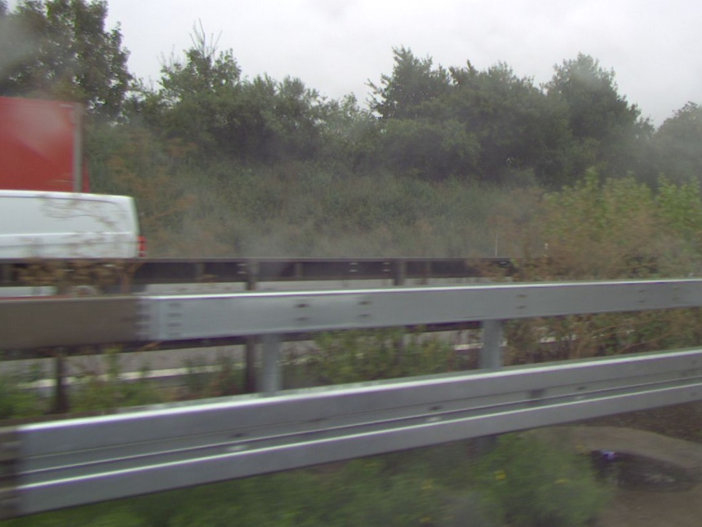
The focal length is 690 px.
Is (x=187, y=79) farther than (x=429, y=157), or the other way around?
(x=429, y=157)

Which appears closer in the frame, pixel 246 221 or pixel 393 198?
pixel 246 221

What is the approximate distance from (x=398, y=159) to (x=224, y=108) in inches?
430

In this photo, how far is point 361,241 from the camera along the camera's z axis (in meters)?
28.3

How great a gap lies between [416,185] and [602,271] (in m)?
27.1

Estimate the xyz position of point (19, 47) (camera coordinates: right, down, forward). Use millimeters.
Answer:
(-13021, -8191, 27266)

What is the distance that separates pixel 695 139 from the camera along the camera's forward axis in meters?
45.4

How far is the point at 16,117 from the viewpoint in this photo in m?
13.7

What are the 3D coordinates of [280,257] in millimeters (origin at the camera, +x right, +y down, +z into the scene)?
(-568, -51, 5603)

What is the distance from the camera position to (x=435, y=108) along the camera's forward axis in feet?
122

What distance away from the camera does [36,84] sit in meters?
27.9

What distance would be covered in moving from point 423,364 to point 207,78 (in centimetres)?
3225

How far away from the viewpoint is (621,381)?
4001 mm

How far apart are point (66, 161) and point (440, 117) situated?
27426 millimetres

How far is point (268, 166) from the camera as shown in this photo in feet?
100

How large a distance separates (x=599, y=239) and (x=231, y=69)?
1234 inches

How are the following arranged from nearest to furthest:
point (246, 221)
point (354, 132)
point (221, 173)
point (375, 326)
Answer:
1. point (375, 326)
2. point (246, 221)
3. point (221, 173)
4. point (354, 132)

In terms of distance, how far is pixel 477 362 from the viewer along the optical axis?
4.03 metres

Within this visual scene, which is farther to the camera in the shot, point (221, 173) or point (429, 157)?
point (429, 157)

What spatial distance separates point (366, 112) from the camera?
1303 inches

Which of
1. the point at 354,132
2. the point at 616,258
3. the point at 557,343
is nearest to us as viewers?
the point at 616,258

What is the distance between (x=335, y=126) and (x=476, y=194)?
10545 millimetres

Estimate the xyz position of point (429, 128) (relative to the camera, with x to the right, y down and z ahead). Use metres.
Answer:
(4.18, -6.86, 35.88)
